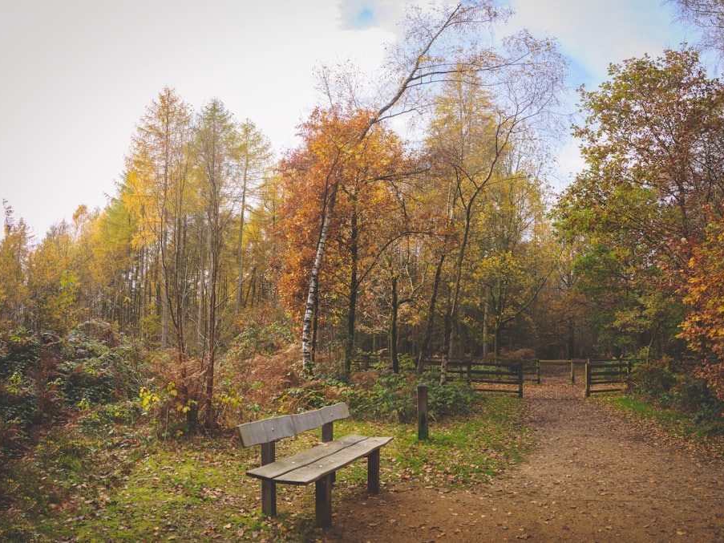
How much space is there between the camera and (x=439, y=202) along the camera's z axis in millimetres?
18309

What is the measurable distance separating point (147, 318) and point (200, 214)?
52.0ft

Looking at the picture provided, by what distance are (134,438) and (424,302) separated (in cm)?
1334

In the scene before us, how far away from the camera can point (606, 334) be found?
24.0m

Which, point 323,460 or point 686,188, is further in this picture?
point 686,188

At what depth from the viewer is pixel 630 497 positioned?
5663 mm

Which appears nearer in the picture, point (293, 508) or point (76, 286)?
point (293, 508)

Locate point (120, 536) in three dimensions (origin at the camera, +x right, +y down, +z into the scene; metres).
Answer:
(-1.94, 2.13, 3.93)

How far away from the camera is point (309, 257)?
49.3 ft

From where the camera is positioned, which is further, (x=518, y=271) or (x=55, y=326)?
(x=518, y=271)

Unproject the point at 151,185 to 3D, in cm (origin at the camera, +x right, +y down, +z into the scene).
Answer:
(-588, -241, 1365)

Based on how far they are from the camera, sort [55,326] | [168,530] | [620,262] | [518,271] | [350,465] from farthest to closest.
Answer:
[518,271] > [620,262] > [55,326] > [350,465] > [168,530]

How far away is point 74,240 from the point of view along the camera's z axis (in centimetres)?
3061

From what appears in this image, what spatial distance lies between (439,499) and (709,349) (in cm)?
935

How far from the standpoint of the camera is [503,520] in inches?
195

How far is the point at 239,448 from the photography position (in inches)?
271

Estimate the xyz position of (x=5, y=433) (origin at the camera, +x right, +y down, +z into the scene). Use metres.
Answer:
(-3.89, 1.76, 5.34)

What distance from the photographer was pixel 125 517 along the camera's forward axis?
4.30m

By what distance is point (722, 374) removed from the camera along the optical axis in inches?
326

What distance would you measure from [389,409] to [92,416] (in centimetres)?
557

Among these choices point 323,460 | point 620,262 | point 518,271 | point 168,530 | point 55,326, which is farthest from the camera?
point 518,271

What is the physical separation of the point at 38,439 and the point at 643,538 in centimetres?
670

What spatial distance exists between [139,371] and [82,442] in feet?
14.8
